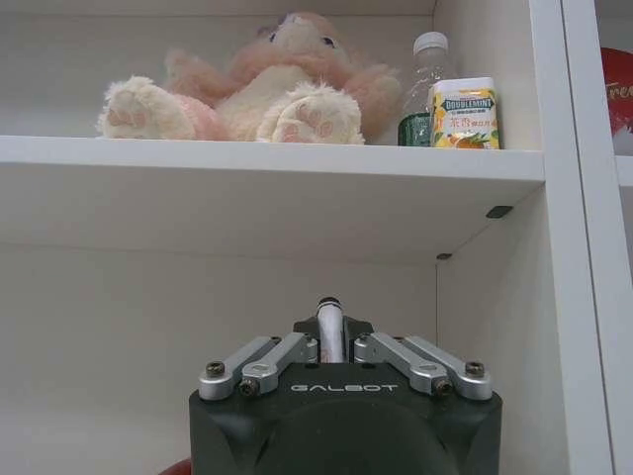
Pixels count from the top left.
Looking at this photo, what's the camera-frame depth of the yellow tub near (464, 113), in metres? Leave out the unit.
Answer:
0.267
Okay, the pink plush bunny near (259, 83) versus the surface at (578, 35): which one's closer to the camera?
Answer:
surface at (578, 35)
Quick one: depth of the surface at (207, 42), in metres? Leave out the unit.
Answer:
0.530
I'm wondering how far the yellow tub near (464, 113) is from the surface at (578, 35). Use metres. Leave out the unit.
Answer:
0.073
